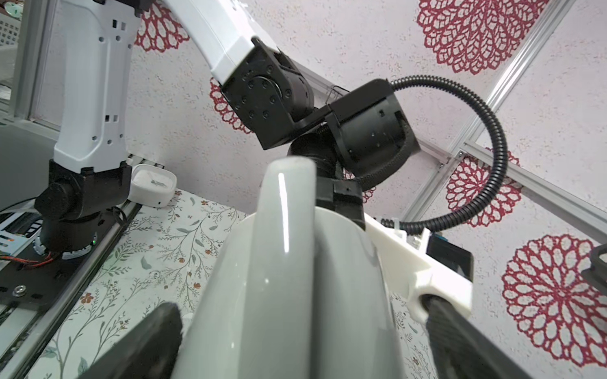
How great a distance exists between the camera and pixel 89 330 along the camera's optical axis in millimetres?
358

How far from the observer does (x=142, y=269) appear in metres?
0.46

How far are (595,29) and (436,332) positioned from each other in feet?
2.90

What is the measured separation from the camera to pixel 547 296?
541 millimetres

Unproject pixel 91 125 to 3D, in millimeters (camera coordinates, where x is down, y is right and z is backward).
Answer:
(-76, -263, -335)

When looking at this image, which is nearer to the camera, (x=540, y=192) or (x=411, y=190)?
(x=540, y=192)

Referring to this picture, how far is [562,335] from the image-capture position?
0.51 m

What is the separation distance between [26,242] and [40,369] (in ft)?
0.58

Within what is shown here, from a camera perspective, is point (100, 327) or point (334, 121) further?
point (100, 327)

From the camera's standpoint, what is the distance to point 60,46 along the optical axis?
21.67 inches

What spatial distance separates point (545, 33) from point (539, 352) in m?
0.70

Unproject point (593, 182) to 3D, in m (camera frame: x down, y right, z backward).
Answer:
(-0.014, 0.560, -0.518)

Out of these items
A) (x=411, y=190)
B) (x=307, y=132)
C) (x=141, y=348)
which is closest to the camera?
(x=141, y=348)

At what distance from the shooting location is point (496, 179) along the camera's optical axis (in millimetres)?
196

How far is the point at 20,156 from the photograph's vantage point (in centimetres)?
50.8

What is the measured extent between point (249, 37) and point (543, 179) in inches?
25.97

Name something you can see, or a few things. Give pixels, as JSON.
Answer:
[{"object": "mug", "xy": [289, 306]}]

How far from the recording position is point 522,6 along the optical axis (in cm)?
65.3
